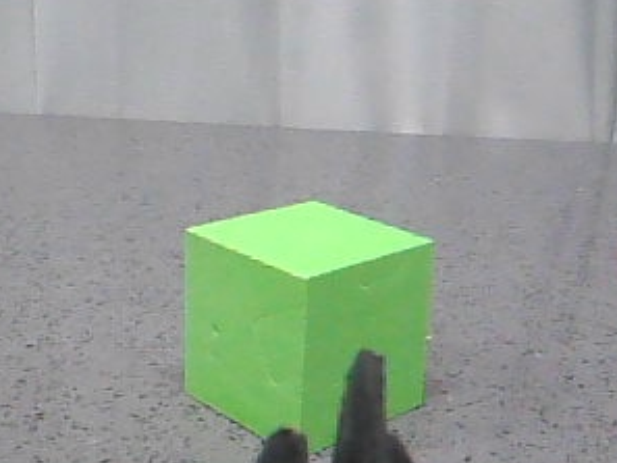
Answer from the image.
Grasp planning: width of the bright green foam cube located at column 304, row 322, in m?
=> around 0.084 m
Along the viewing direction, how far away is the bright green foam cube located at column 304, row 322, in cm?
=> around 30.6 cm
